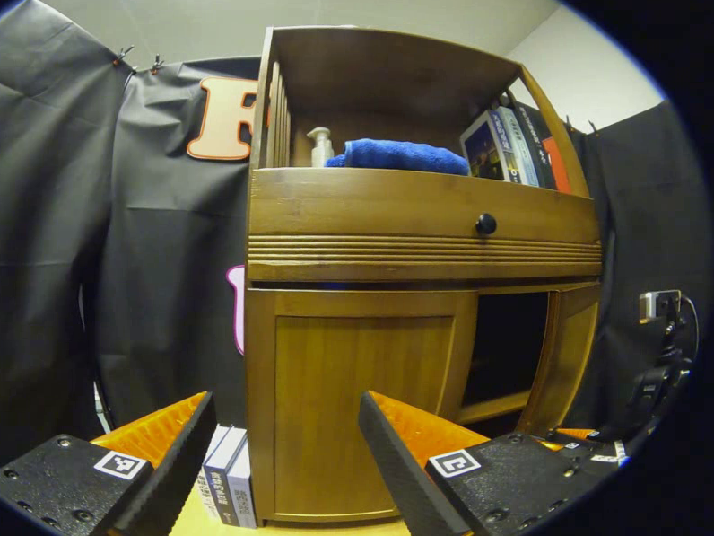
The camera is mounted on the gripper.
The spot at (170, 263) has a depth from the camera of 526 millimetres.
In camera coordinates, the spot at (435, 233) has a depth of 316 millimetres.
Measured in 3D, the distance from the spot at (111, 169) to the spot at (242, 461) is 734 millimetres.
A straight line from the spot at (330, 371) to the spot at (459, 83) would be 764 millimetres long.
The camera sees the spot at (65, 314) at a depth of 304 millimetres.
